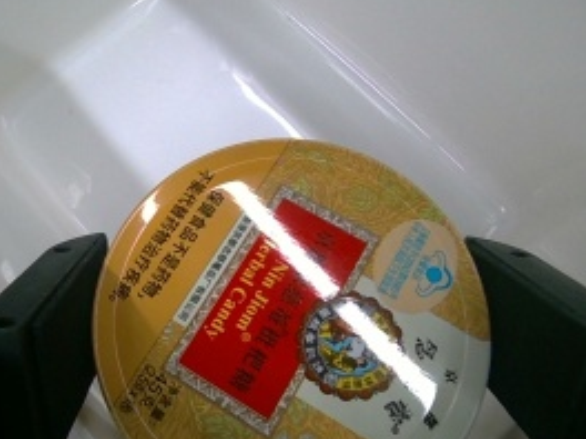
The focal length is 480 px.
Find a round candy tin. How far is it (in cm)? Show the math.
Location: (291, 320)
Edge pixels: (96, 325), (487, 325)
Size in the image = 487 - 96 = 391 px
Real size ≈ 6.6 cm
Distance = focal length · real size / size in the image = 480 · 6.6 / 391 = 8.1 cm
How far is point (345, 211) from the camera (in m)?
0.09
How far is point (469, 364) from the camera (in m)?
0.08
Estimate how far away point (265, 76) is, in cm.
24.3
